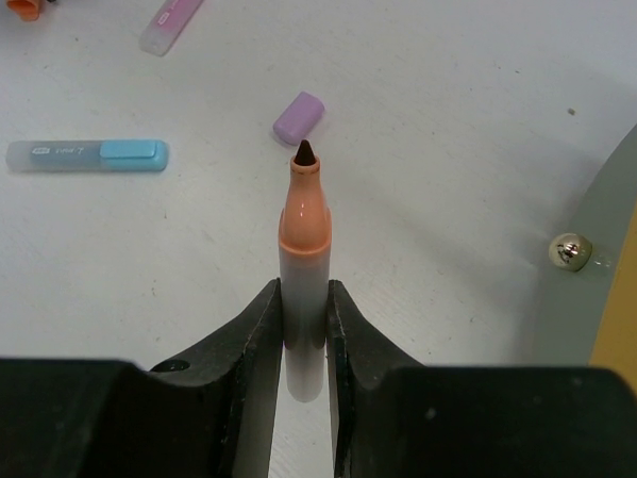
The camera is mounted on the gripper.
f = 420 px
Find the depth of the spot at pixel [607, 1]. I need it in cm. 37.4 cm
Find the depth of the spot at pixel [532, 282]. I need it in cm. 29.7 cm
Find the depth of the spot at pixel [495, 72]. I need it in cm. 35.0 cm
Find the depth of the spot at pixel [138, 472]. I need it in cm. 3.8 cm
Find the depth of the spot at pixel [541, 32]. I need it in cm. 36.3 cm
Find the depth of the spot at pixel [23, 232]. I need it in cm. 30.8 cm
